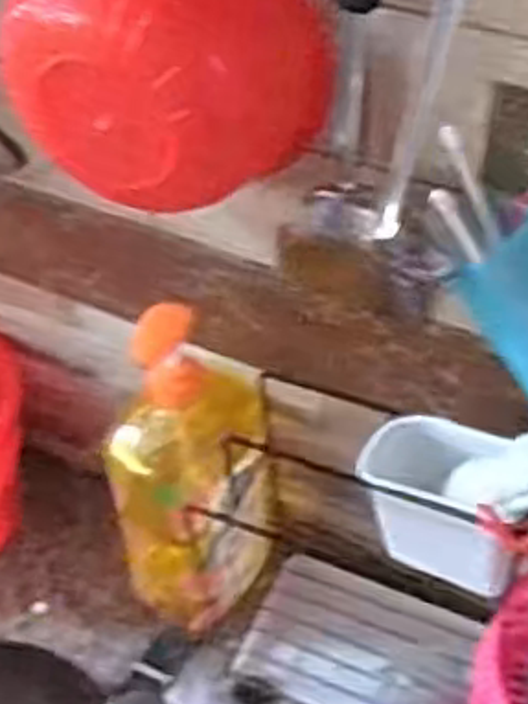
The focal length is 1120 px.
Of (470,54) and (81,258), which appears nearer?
(470,54)

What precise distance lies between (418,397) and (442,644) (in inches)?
7.89

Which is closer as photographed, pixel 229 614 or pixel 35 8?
pixel 35 8

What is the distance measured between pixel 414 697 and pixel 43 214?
0.447 meters

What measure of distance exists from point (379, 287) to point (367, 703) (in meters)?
0.331

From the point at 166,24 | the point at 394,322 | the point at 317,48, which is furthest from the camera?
the point at 394,322

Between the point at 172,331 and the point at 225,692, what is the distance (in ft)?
1.009

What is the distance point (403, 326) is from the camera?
0.718 metres

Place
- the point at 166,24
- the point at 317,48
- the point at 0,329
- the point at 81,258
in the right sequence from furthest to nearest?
the point at 0,329
the point at 81,258
the point at 317,48
the point at 166,24

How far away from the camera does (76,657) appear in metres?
0.899

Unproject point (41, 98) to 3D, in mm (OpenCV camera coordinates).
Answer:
(-118, -135, 593)

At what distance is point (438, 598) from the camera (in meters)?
0.853

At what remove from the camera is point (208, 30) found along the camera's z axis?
21.89 inches

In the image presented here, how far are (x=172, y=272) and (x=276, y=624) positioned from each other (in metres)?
0.296

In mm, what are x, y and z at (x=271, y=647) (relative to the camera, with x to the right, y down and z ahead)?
(6, 231, 875)

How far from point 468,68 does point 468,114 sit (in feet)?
0.081

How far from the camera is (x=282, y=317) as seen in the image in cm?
76.1

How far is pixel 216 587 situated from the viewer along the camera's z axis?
864 mm

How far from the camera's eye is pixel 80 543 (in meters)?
1.002

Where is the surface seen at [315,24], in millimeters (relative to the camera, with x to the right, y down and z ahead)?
(28, -178, 601)

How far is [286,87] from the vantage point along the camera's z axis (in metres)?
0.605

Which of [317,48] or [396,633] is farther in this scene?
[396,633]

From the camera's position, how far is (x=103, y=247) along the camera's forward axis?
2.637 ft
